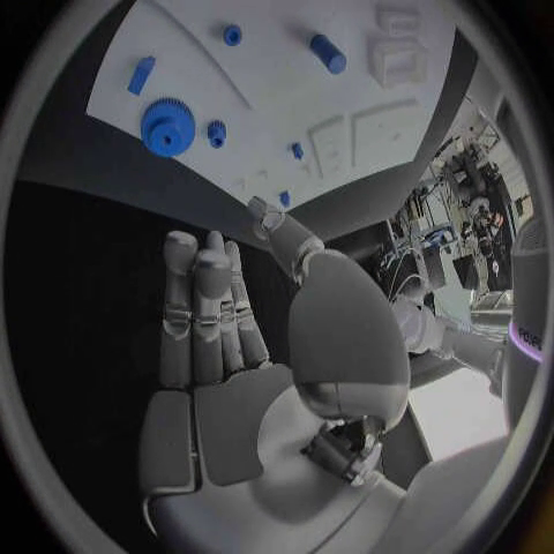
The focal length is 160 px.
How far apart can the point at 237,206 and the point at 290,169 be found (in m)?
0.134

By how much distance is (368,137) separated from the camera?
180 millimetres

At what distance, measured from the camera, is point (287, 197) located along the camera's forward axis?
0.294 meters

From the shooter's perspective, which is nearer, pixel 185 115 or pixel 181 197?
pixel 185 115

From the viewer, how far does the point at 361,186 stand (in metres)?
0.328

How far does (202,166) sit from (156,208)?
0.131 metres

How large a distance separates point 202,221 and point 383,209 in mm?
614

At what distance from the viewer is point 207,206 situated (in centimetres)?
28.6

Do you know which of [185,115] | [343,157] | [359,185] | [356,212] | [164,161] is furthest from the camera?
[356,212]

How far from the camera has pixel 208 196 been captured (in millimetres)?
262

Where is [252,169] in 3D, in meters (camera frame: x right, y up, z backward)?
(-0.032, 0.135, -0.221)

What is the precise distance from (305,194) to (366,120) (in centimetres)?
18.3

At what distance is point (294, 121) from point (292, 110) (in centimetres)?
1.6

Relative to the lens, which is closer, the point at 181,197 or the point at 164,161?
the point at 164,161

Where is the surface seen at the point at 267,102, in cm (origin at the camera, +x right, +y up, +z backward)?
(-0.6, 14.9, -12.6)

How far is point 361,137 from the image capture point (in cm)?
18.0

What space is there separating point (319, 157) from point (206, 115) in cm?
17.2

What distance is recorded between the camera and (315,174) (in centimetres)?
26.5

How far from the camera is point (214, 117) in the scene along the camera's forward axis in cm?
12.9

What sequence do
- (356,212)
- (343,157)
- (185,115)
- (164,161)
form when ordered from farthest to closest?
(356,212) > (343,157) > (164,161) > (185,115)

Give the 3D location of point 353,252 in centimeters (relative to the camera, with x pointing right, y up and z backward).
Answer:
(78.1, 18.5, -136.5)

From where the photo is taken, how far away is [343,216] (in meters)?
0.495
